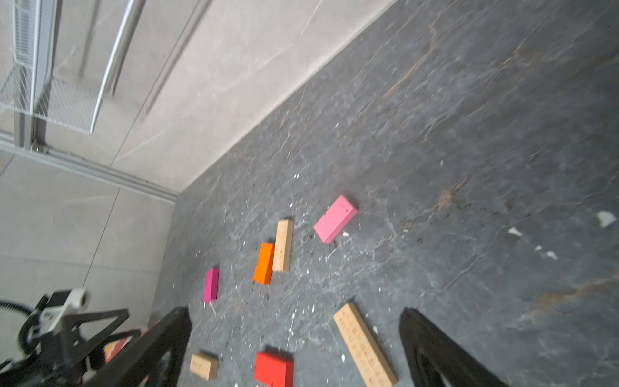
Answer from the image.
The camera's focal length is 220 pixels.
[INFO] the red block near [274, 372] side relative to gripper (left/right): Left
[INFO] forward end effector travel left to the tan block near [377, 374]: 5 cm
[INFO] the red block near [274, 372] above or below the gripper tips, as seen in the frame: Below
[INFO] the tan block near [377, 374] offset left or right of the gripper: 8 cm to the right
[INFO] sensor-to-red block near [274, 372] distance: 28 cm
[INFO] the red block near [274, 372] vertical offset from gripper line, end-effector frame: 24 cm down
